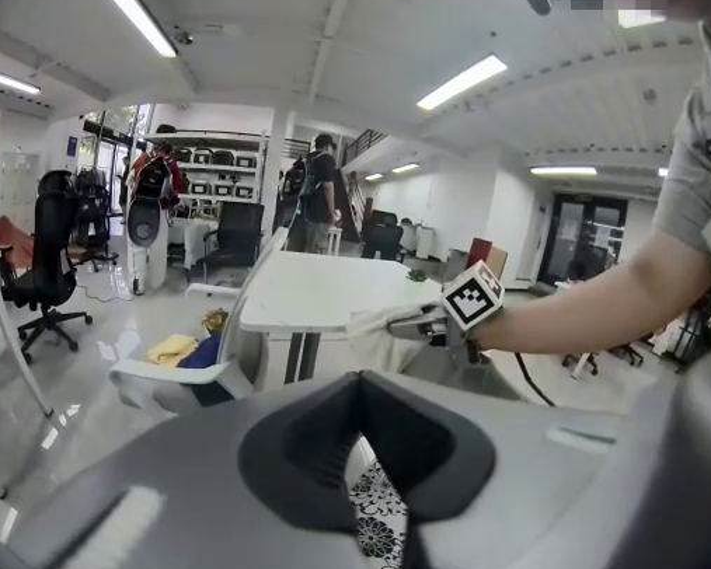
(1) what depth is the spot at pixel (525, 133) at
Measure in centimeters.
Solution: 231 cm
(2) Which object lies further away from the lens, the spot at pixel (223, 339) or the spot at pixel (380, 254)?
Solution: the spot at pixel (380, 254)
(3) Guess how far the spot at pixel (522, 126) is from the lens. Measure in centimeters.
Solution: 216 cm
